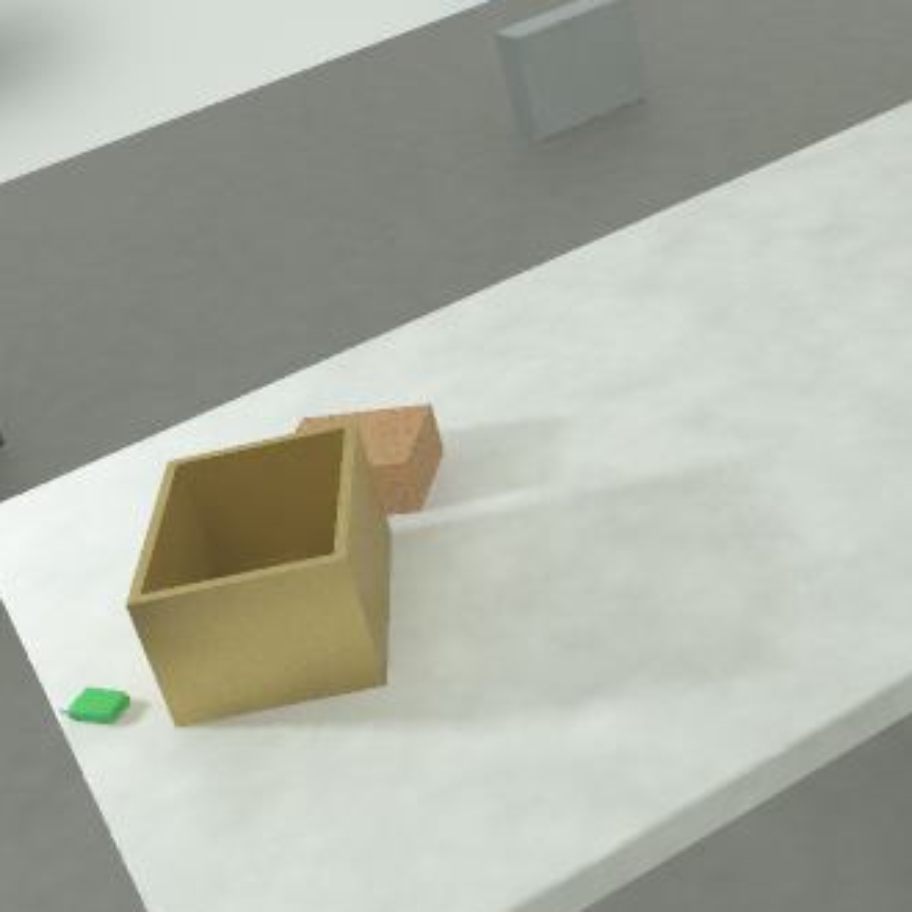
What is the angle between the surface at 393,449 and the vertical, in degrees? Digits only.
89
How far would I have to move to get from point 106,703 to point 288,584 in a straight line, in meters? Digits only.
0.180
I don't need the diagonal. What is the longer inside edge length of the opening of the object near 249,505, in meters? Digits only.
0.169
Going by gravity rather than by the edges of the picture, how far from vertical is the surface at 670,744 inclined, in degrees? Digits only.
90
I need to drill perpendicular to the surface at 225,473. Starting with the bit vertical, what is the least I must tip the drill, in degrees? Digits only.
90
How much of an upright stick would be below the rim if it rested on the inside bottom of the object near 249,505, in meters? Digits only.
0.096
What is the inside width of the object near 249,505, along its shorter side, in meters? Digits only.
0.130
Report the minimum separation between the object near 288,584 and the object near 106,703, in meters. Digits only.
0.038
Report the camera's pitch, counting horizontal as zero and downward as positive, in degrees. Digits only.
29
